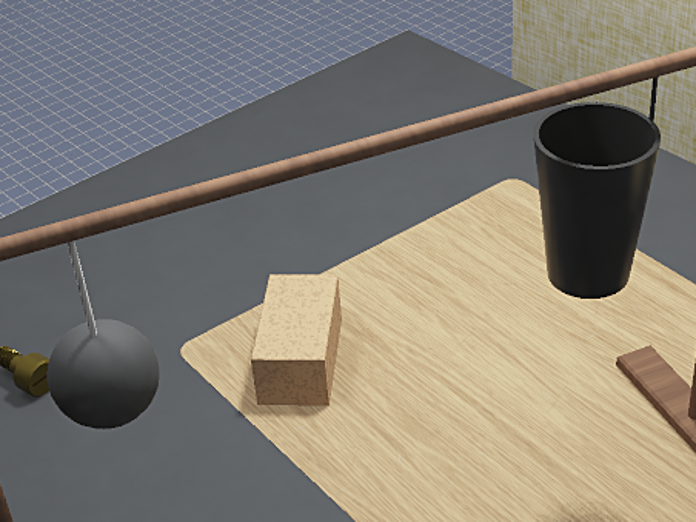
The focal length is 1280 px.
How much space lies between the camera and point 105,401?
0.65 meters

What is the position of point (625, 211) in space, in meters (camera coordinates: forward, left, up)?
(0.714, -0.156, 0.028)

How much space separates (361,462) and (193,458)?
121mm

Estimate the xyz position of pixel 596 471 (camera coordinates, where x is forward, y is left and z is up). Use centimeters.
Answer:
(88.0, -17.3, -14.7)

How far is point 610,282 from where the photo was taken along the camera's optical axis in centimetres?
75.0

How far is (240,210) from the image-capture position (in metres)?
1.16

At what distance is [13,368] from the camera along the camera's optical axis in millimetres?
982

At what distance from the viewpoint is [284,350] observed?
934mm

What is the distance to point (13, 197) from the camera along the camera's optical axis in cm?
286.8

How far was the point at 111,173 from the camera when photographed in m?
1.23

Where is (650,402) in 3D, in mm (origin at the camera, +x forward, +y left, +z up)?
(927, -222, -104)

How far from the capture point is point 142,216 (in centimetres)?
62.0

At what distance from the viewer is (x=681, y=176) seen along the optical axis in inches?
45.76
